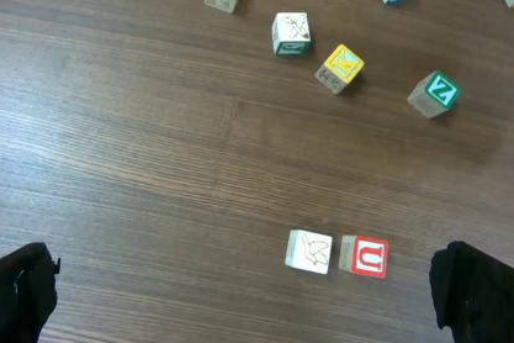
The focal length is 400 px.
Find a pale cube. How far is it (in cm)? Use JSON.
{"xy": [307, 257], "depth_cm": 32.7}
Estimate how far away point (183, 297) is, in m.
0.330
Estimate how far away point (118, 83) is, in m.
0.373
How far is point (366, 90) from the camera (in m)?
0.404
